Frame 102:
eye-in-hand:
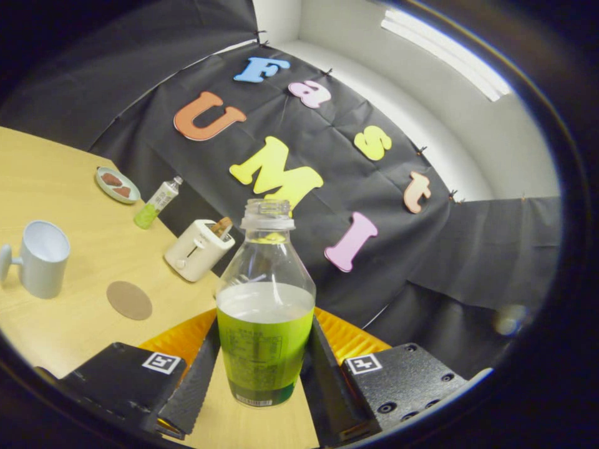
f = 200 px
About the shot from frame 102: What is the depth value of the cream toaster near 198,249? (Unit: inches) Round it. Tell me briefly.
20 in from the camera.
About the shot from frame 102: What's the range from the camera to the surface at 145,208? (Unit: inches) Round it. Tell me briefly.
The camera is 20 in from the surface at 145,208.
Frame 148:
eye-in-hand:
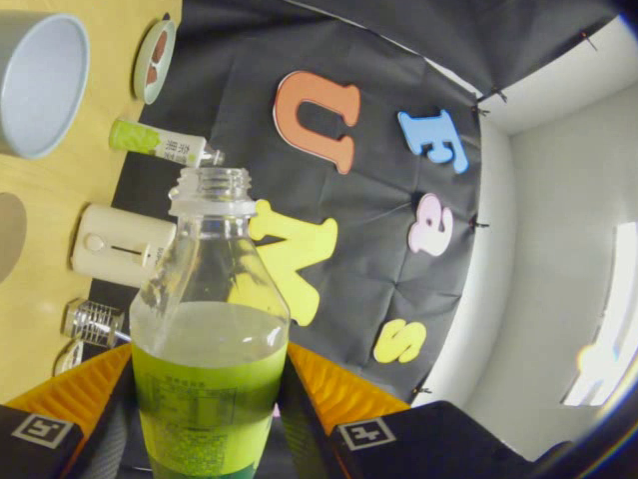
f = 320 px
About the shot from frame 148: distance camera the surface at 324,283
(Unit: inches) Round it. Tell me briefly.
Looks like 37 in.
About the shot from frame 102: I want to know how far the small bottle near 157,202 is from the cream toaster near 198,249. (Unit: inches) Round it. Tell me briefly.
About 9 in apart.
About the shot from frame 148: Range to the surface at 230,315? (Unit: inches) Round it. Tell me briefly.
The camera is 4 in from the surface at 230,315.
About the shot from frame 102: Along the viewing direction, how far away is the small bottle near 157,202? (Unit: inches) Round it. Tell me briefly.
20 in.
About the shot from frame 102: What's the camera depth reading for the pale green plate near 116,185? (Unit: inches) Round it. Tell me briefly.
I'd say 20 in.
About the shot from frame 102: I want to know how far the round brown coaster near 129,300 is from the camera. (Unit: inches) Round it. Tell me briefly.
The round brown coaster near 129,300 sits about 10 in away.
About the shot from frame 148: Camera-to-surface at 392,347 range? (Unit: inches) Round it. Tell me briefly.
It's roughly 44 in from the lens.
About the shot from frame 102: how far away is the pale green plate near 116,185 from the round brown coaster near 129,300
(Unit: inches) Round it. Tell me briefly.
Straight line: 22 in.
